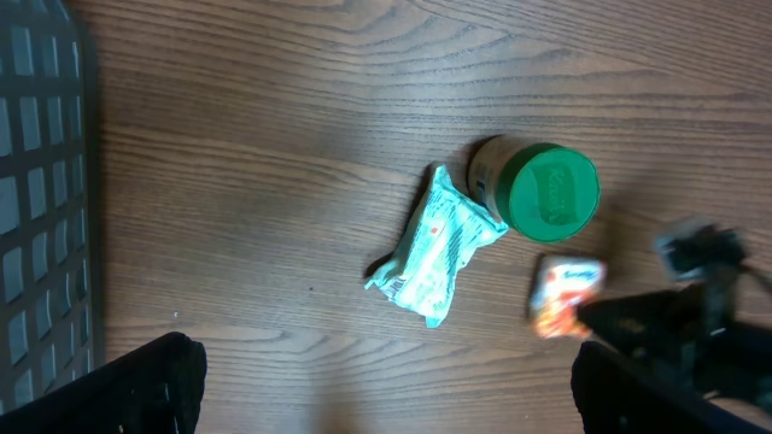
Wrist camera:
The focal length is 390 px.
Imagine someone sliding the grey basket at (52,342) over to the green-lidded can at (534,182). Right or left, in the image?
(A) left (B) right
(B) right

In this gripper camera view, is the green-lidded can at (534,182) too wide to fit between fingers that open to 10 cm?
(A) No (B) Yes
(A) No

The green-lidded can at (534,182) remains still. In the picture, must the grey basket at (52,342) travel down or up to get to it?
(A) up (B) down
(A) up

